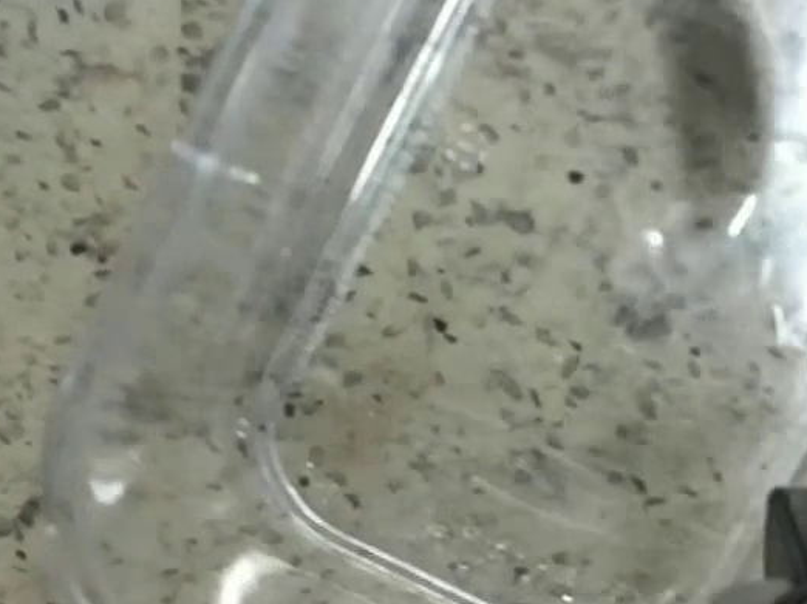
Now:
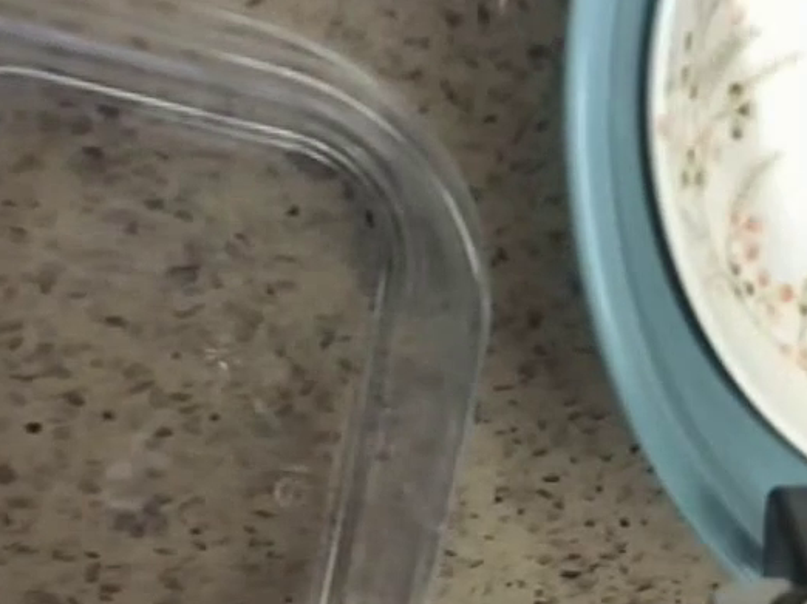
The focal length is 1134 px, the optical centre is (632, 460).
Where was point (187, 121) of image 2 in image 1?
out of view
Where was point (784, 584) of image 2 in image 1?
on the gripper
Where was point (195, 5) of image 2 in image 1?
out of view
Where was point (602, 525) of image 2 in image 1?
out of view
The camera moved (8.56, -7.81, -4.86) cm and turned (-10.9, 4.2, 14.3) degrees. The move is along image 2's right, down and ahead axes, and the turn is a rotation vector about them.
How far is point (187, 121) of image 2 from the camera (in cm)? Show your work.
In image 1: out of view, so can't triangulate
Depth by eye ≈ 23.1 cm
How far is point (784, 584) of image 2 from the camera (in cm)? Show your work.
In image 1: it moves with the camera, so can't triangulate
Depth by eye ≈ 14.2 cm
